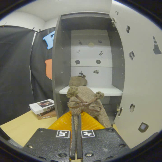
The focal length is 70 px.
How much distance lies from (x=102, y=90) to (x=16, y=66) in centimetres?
101.9

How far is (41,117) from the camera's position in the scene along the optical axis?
1.576ft

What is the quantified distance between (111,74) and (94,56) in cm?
22.2

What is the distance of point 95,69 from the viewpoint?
0.58 meters

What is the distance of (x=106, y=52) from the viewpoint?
54.2cm

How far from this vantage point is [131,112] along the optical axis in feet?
0.71

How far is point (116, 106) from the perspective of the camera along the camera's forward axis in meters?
0.42

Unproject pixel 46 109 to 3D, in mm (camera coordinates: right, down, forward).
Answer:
(-287, 282, 522)

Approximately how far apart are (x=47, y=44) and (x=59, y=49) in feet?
2.38

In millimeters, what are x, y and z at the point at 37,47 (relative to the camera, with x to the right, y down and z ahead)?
(-633, -579, 829)

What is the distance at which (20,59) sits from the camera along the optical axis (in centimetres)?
67.6

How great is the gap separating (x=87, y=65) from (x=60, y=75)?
0.913 feet

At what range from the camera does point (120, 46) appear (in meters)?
0.34

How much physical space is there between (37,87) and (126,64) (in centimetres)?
102.5

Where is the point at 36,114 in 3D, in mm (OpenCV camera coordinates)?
(-353, 308, 439)

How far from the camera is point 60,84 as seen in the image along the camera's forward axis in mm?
395

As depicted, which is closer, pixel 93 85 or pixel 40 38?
pixel 93 85

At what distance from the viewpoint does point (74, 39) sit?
0.55 m

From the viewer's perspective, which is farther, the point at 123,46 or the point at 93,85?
the point at 93,85

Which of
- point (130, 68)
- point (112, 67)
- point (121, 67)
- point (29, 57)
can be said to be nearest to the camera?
point (130, 68)

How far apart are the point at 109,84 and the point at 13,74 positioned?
1081mm

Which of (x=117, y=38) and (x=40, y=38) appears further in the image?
(x=40, y=38)

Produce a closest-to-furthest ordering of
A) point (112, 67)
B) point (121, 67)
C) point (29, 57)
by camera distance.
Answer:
point (121, 67), point (112, 67), point (29, 57)
